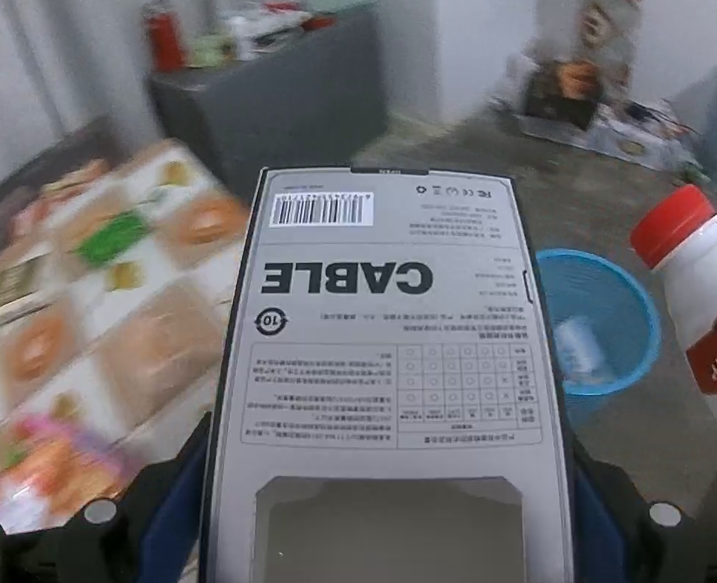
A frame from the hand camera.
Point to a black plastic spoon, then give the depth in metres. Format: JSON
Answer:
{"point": null, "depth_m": null}
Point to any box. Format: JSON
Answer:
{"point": [388, 399]}
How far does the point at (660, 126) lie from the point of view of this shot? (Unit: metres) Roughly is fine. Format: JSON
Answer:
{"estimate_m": 1.07}
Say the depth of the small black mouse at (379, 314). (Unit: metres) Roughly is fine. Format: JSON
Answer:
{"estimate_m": null}
